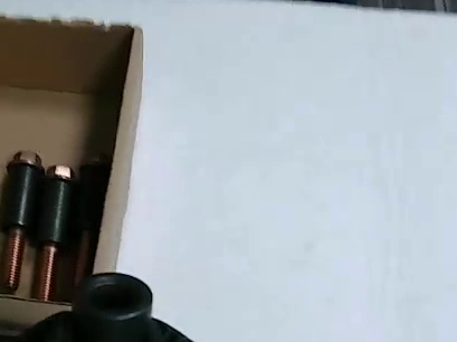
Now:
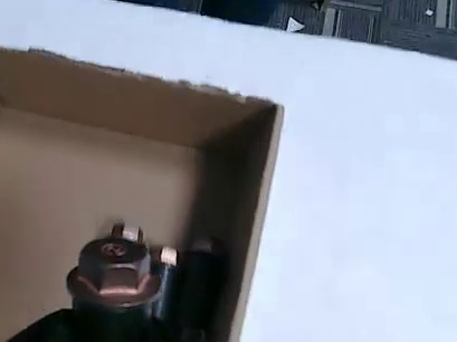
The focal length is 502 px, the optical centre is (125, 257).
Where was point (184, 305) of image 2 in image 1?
[80, 209]
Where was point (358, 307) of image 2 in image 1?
[234, 198]
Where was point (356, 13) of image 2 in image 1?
hidden
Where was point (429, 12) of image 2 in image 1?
hidden
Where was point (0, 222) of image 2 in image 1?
out of view
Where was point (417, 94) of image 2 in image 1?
[267, 33]
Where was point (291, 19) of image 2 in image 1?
hidden
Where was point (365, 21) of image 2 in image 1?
hidden
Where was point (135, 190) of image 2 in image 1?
[33, 131]
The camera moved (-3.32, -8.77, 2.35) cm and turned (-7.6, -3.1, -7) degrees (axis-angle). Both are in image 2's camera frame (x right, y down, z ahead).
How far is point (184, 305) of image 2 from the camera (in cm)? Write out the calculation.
Match in image 1: (80, 209)
Lens distortion: small
Without the rotation = (80, 209) rotated by (7.6, 3.1, 7) degrees = (117, 137)
Disparity in y = 137 - 305 = -168 px
Pixels from centre = 137 - 257 = -120 px
Depth = (focal length * move down - pixels from centre * move ahead) / disparity = (502 * (-8.77) - (-120) * 2.35) / (-168) = (-4402.54 - (-282)) / (-168) = -4120.54 / (-168) = 24.5 cm
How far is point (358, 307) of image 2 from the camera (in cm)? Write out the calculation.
Match in image 1: (234, 198)
Lens distortion: small
Without the rotation = (234, 198) rotated by (7.6, 3.1, 7) degrees = (277, 144)
Disparity in y = 144 - 307 = -163 px
Pixels from centre = 144 - 257 = -113 px
Depth = (focal length * move down - pixels from centre * move ahead) / disparity = (502 * (-8.77) - (-113) * 2.35) / (-163) = (-4402.54 - (-265.55)) / (-163) = -4136.99 / (-163) = 25.4 cm
